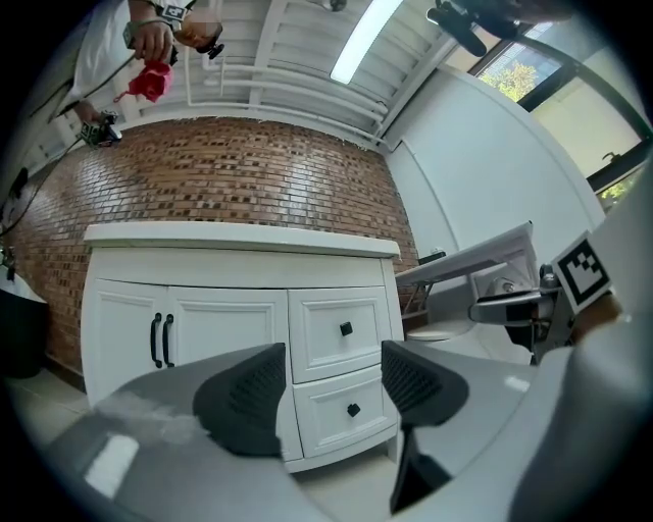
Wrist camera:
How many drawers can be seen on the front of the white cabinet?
There are two drawers on the front of the cabinet.
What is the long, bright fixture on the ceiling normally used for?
It is normally used to light the room.
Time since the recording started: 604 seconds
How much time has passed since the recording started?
604 seconds
Please verify whether the lens is less than 0.4 m from point (468, 236). Return a boolean.
False
Camera distance of point (454, 171)? Use meters. Leave out the unit.
0.961
Please determine whether the brick wall at (203, 184) is closer to the camera than point (332, 306). Return a boolean.
False
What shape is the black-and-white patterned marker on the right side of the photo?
The marker is square.
